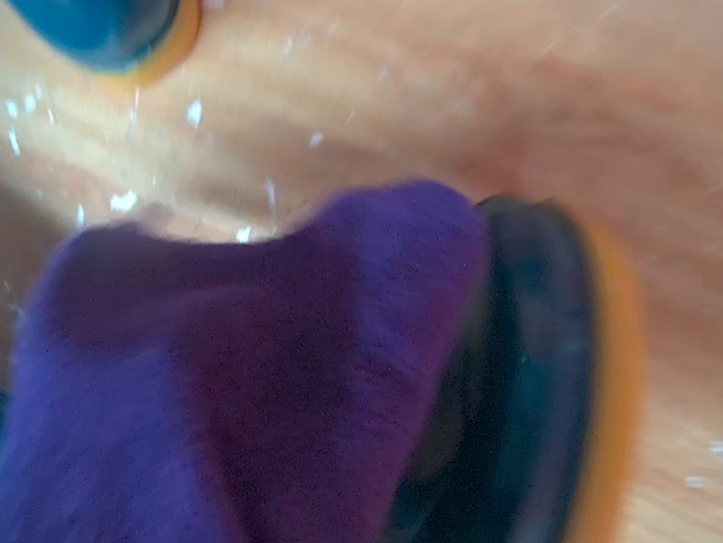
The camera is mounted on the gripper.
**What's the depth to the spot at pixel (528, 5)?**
It's 210mm away.

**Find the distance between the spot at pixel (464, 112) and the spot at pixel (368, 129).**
37mm or so.

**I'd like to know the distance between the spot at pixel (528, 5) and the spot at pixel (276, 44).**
The distance is about 97mm.

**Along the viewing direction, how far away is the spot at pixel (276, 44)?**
Around 207mm.

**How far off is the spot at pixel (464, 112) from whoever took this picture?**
Roughly 209mm from the viewpoint.

